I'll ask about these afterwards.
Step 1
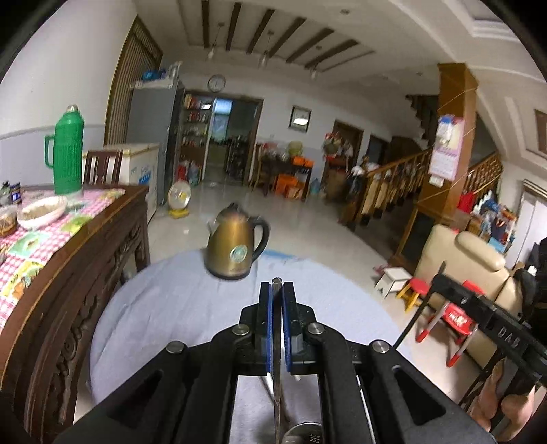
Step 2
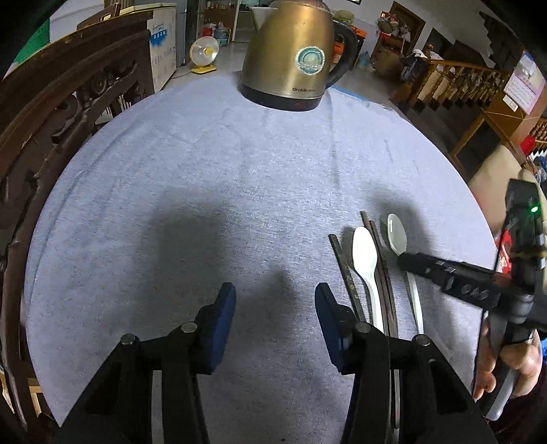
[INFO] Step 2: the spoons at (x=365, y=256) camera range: 20cm
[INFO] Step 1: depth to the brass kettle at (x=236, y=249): 63cm
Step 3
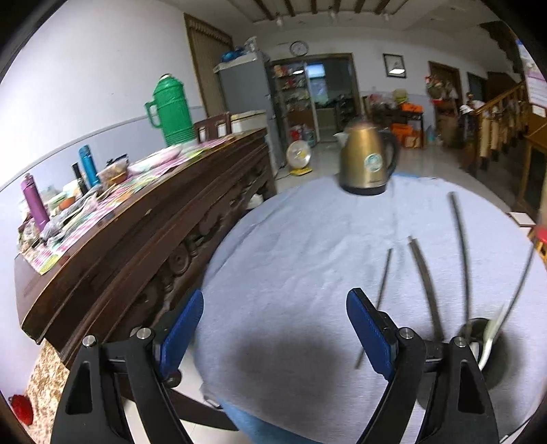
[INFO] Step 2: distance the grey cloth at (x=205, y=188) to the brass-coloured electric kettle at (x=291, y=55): 25cm
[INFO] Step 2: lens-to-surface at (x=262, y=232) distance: 20cm
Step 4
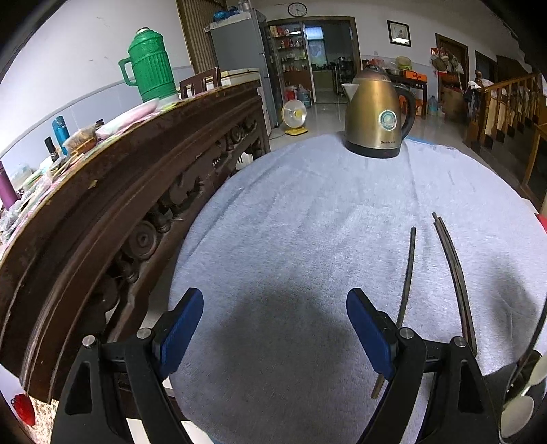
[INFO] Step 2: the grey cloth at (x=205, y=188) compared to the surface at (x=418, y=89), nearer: the grey cloth at (x=205, y=188)
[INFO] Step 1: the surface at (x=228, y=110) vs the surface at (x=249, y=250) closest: the surface at (x=249, y=250)
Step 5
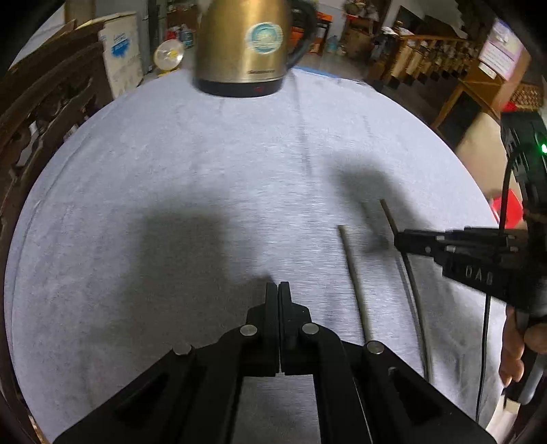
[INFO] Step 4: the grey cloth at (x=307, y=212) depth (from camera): 34cm
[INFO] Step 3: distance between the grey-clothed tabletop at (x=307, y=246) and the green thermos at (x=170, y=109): 68cm
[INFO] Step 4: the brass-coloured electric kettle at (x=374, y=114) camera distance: 38cm
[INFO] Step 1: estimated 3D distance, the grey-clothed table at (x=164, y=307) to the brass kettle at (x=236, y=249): 28cm
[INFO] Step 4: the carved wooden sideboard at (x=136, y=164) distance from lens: 23cm
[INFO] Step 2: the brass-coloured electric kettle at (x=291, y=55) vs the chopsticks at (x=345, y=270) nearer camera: the chopsticks
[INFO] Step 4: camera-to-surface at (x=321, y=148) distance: 52cm
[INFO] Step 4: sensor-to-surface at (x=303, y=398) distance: 15cm
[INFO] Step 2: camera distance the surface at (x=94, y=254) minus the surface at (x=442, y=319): -3cm
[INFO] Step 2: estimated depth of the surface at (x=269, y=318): 16cm
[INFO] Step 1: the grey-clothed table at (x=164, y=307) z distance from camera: 48cm
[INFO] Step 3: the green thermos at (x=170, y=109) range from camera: 60cm
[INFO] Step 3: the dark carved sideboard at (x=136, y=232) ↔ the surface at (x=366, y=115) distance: 463cm
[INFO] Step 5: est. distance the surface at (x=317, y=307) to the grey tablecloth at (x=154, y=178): 18cm
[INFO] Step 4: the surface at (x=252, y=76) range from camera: 165cm
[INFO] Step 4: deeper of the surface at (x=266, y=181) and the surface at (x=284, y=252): the surface at (x=266, y=181)
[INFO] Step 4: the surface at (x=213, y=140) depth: 43cm
